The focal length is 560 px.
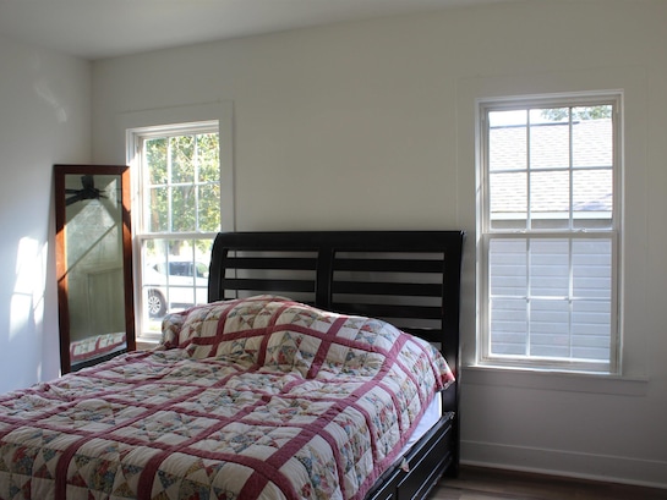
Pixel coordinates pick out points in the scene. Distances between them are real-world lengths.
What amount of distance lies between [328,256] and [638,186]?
69.8 inches

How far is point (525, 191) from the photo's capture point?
10.6ft

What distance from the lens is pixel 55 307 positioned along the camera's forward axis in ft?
13.4

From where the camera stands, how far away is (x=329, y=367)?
2.71m

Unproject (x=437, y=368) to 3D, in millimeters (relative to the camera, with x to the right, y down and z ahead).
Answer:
(556, 634, 2955)

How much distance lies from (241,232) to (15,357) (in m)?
1.72

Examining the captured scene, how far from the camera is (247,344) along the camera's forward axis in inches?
116

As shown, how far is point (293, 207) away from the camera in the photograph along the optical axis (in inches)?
146

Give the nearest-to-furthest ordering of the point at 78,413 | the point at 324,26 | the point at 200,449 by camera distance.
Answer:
the point at 200,449 → the point at 78,413 → the point at 324,26

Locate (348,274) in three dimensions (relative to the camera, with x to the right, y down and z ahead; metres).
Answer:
(0.09, 0.16, 3.55)

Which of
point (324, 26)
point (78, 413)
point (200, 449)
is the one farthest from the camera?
point (324, 26)

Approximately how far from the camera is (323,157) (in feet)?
11.8

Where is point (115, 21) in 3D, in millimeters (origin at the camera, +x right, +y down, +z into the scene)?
(-1359, -1429, 3517)

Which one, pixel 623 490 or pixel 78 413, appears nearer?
pixel 78 413

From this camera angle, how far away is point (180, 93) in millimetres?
4039

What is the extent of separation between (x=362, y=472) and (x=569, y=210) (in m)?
1.99

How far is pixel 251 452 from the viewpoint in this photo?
1710 millimetres

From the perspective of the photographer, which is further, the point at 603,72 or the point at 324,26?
the point at 324,26

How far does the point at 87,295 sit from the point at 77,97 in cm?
150

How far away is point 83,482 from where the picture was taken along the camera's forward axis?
1.72 meters

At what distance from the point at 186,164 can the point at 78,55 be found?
1.16 metres

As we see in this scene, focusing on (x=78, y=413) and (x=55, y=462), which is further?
(x=78, y=413)

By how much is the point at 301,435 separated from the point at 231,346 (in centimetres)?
121
